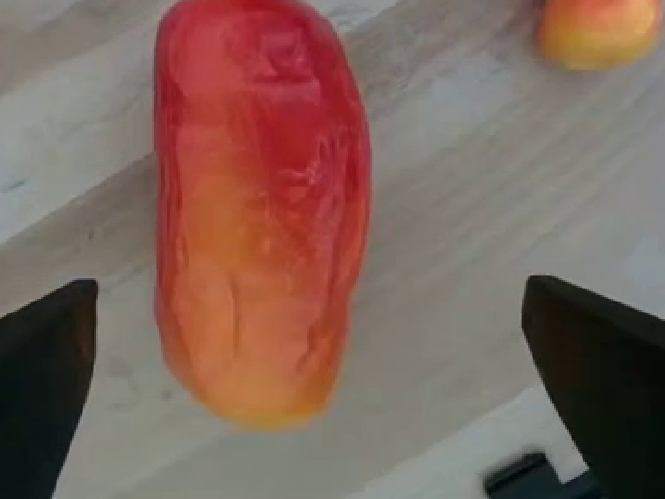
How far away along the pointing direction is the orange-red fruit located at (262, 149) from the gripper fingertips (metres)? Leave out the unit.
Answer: 0.036
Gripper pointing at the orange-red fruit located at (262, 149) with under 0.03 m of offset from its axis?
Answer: Yep.
